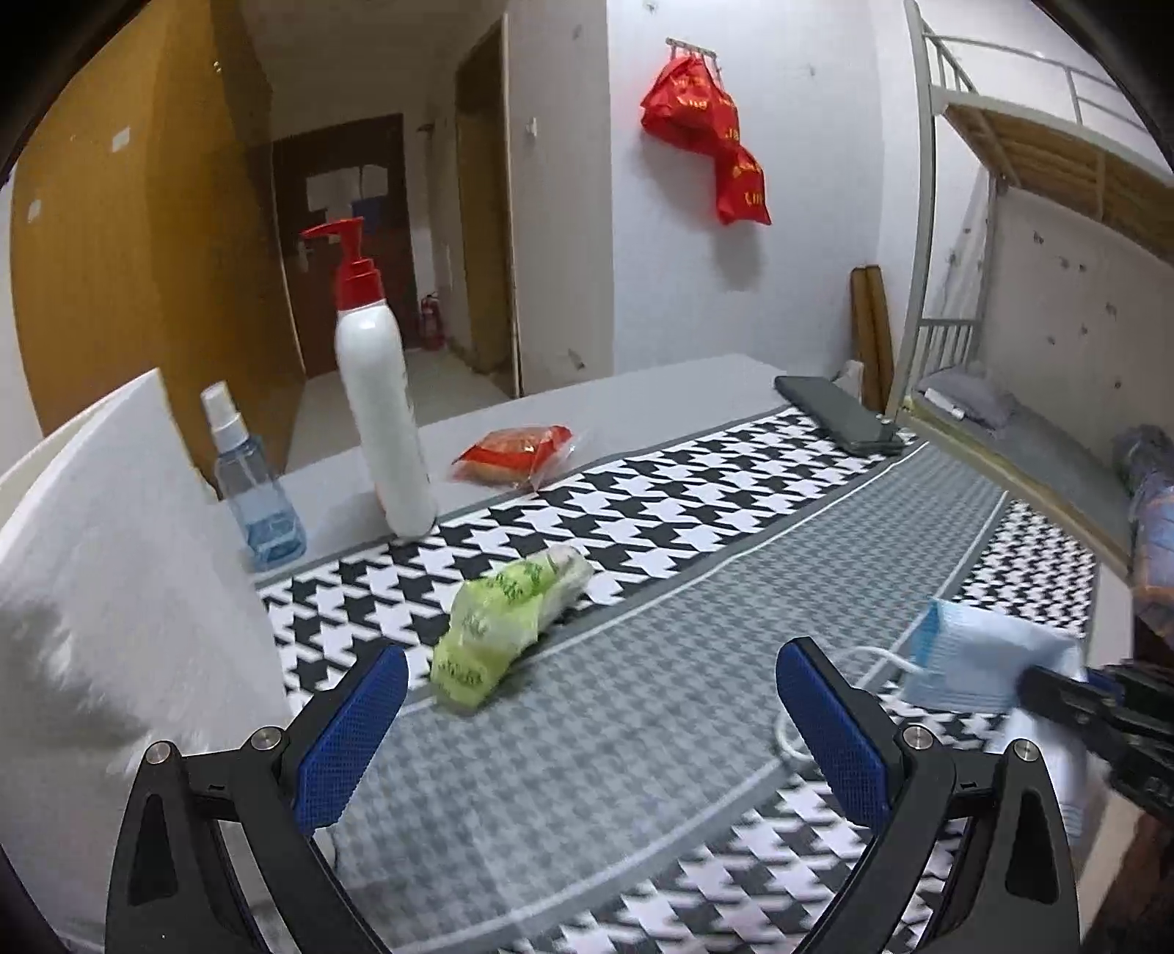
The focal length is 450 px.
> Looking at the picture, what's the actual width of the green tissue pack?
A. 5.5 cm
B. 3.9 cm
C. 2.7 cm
B. 3.9 cm
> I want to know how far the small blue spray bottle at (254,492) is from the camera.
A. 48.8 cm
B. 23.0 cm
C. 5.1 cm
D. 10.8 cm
B. 23.0 cm
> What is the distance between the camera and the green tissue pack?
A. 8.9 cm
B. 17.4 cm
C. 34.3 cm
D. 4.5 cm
B. 17.4 cm
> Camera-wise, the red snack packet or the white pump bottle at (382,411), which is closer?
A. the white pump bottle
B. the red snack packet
A. the white pump bottle
